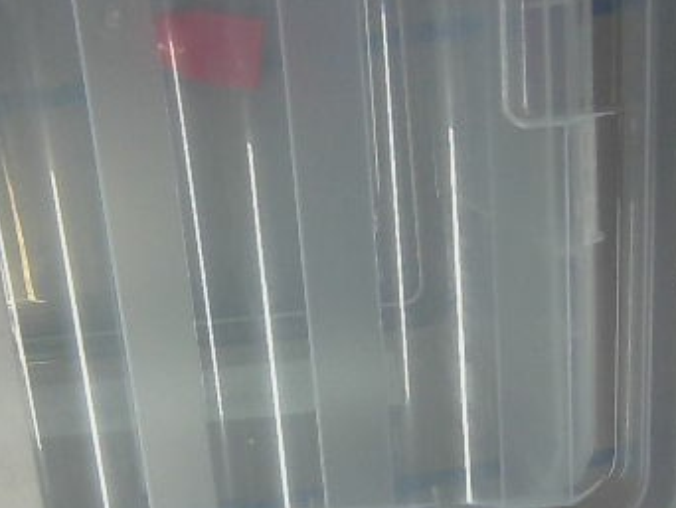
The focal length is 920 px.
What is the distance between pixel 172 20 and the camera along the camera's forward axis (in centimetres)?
36.2

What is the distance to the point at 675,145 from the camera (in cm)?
27.5

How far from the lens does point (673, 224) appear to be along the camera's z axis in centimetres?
27.9

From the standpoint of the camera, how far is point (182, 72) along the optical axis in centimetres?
36.6

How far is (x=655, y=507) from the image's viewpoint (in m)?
0.299
